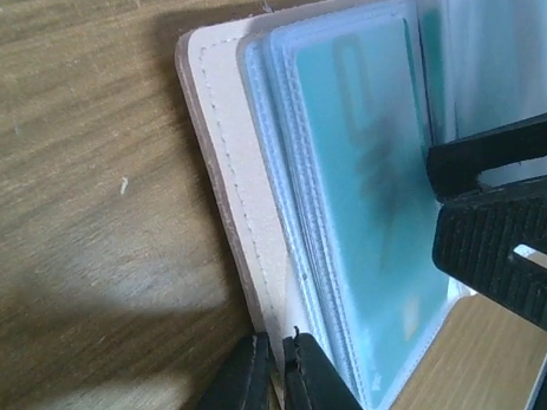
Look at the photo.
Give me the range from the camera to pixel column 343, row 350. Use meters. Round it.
0.11 m
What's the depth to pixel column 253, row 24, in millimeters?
88 mm
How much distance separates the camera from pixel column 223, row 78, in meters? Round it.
0.08 m
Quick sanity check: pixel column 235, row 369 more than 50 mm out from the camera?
yes
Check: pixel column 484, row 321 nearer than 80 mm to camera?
no
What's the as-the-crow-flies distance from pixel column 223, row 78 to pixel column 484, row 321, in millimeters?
168 mm
